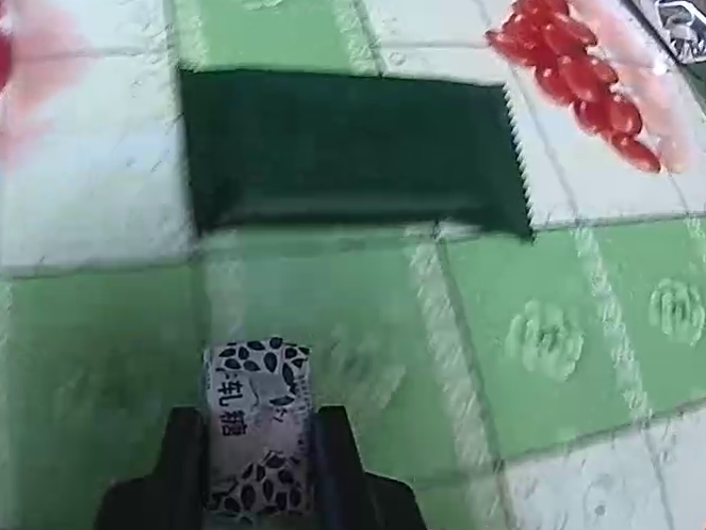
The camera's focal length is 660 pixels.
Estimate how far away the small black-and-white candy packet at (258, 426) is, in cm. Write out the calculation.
Actual size ≈ 3.4 cm
Opposite edges: (256, 340), (262, 517)
Size in pixels = √((262 - 256)² + (517 - 340)²) = 177 px
Distance from the camera = focal length × actual size / size in pixels = 660 × 3.4 / 177 = 12.7 cm
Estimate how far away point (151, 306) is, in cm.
14.3
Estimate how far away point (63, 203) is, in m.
0.152
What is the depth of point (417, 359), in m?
0.145
